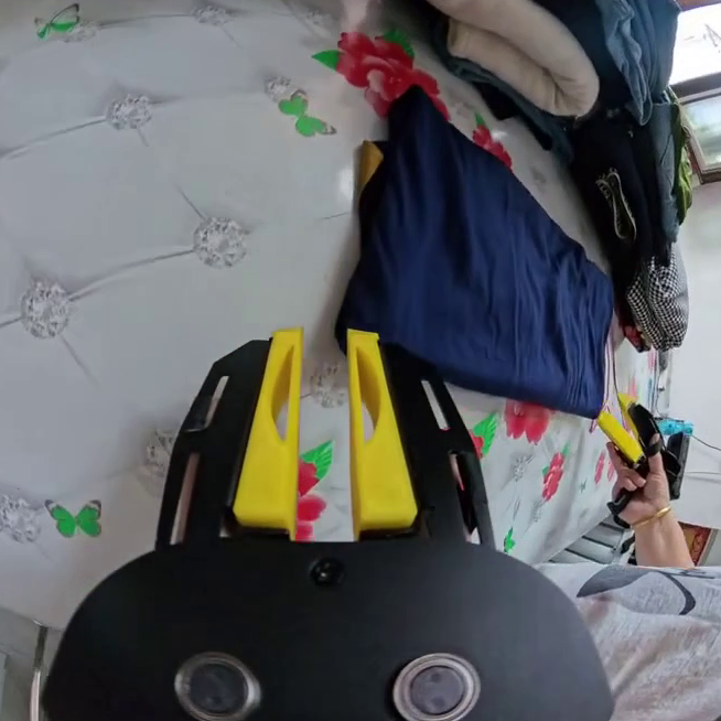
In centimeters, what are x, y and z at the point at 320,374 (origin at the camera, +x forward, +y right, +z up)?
(21.8, -2.8, -1.0)

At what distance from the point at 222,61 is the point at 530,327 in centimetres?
40.1

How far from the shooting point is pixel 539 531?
43.6cm

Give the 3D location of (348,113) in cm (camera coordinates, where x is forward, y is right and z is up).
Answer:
(22.1, -0.6, 21.8)

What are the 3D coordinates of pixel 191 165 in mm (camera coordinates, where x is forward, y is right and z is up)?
(161, -111, 128)

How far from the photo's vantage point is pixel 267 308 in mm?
196

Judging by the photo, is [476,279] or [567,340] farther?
[567,340]

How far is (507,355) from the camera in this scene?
303 millimetres

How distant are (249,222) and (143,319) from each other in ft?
0.306

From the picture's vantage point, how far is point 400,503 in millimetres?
68

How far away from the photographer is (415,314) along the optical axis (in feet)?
0.795

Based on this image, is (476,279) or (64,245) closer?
(64,245)

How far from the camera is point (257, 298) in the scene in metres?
0.192

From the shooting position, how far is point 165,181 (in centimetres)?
15.3

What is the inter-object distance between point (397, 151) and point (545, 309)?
0.260 meters

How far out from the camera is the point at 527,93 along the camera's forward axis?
303mm

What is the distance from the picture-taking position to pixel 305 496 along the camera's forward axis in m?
0.217

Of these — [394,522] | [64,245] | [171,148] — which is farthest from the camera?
[171,148]

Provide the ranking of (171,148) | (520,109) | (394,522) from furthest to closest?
1. (520,109)
2. (171,148)
3. (394,522)

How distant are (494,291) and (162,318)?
11.27 inches

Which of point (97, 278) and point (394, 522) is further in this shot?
point (97, 278)

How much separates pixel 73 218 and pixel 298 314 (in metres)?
0.164

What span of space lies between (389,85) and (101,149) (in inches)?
10.98
